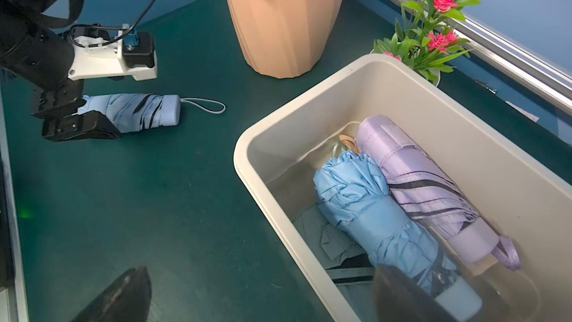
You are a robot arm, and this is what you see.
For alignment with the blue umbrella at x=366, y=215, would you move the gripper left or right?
Should be right.

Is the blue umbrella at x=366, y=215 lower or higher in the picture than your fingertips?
In the picture, the blue umbrella at x=366, y=215 appears higher than the fingertips.

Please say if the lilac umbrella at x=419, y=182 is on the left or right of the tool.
From what I can see, right.

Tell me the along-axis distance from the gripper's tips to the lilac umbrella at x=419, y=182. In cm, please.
15.6cm.

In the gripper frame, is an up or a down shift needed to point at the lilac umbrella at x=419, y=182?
Move the gripper down.

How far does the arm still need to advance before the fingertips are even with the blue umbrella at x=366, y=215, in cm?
About 14.8cm, forward only.

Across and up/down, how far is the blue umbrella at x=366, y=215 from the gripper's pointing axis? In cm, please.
Move 11.0cm right and 9.6cm down.

